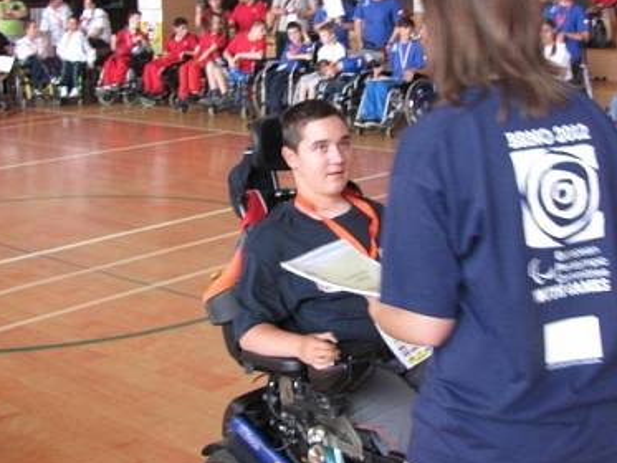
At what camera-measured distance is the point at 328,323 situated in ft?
8.44

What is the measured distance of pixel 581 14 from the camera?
38.7 ft

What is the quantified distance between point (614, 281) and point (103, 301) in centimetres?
415

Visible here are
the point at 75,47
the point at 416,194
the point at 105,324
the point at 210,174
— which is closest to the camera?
the point at 416,194

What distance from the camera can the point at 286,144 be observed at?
276 centimetres

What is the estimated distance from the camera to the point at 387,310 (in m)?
1.50

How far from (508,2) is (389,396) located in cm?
127

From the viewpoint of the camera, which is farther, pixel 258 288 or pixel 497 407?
pixel 258 288

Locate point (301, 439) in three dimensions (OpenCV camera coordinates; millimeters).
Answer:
(-16, 524, 2625)

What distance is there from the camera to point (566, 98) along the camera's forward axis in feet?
4.87

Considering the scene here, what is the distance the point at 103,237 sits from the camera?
22.3 feet

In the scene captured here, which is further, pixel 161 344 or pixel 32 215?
pixel 32 215

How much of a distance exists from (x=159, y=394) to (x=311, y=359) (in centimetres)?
194

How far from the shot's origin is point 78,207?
7.74 meters

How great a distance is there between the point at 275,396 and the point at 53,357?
6.93 feet

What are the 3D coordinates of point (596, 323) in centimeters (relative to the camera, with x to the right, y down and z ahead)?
(42, 13, 150)

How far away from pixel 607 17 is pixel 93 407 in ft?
36.6

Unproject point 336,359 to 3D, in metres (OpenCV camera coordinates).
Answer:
(0.06, 0.29, 2.32)

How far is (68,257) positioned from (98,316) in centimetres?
128

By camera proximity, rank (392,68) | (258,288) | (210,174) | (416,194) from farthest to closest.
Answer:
(392,68), (210,174), (258,288), (416,194)

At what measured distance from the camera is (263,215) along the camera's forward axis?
2844 millimetres

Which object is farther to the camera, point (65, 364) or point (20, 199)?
point (20, 199)

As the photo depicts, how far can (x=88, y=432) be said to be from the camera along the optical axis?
3788 millimetres
